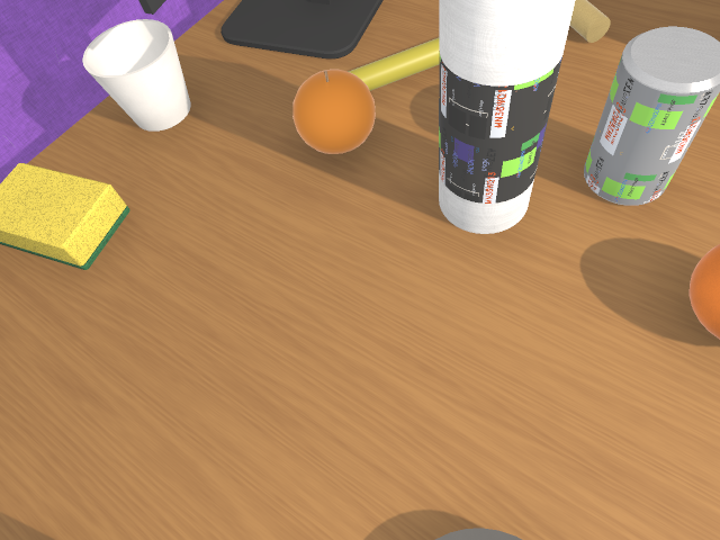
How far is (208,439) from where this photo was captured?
378mm

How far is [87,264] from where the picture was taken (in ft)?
1.539

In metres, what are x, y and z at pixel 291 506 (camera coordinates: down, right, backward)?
(0.154, -0.044, -0.348)

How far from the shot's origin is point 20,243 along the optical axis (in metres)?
0.474

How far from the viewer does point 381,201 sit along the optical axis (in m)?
0.472

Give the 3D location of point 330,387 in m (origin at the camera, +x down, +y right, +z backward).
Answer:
(0.085, -0.022, -0.388)

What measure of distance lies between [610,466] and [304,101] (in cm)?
36.2

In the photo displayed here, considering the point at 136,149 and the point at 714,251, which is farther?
the point at 136,149

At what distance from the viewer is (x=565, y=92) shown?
516mm

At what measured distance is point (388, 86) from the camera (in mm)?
552

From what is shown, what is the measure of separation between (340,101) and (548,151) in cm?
19.1

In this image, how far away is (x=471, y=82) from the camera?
320 mm

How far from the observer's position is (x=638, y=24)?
55.5cm

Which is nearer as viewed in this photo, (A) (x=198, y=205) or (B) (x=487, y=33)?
(B) (x=487, y=33)

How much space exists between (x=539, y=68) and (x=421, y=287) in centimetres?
18.2

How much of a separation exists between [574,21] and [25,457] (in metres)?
0.626

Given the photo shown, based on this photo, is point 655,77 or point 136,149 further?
point 136,149
